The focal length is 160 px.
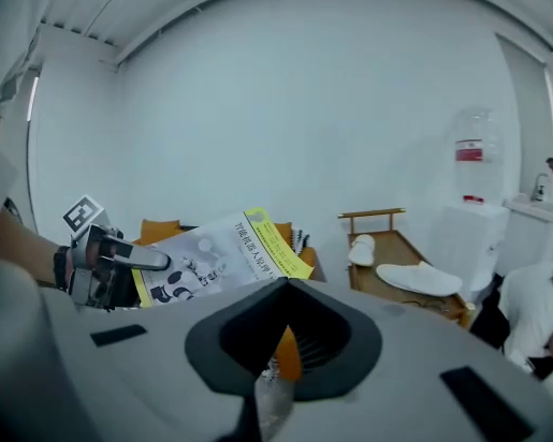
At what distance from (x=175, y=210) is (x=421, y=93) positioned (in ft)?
6.729

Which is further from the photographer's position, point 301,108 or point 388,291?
point 301,108

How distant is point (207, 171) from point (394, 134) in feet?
4.214

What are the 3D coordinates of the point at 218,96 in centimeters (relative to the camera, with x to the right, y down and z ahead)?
(-44.6, -90.7, 95.6)

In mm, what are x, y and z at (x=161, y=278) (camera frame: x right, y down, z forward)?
(-173, 90, 216)

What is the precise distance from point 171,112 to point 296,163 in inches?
48.79

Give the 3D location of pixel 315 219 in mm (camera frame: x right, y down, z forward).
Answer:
(243, -8, 1001)

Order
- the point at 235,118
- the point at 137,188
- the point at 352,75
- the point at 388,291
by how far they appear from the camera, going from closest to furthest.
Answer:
1. the point at 388,291
2. the point at 352,75
3. the point at 235,118
4. the point at 137,188

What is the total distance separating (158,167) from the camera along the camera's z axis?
4.206ft

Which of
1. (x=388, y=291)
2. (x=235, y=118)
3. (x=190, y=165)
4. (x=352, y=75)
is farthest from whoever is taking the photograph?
(x=190, y=165)

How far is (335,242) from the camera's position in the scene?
100.8cm

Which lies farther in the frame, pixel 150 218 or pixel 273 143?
pixel 150 218

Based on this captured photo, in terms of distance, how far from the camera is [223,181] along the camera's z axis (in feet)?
3.637

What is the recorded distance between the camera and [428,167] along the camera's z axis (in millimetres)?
719

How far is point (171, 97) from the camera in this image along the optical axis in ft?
3.533

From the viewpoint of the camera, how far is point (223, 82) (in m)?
0.916

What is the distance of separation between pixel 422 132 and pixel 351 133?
46.5 cm

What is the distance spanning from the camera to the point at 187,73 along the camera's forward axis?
3.207 ft

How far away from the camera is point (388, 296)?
16.64 inches

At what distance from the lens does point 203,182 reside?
1.163 metres

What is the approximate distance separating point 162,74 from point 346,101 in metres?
1.784

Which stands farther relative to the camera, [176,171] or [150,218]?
[150,218]

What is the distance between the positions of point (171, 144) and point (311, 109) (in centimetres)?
119.0
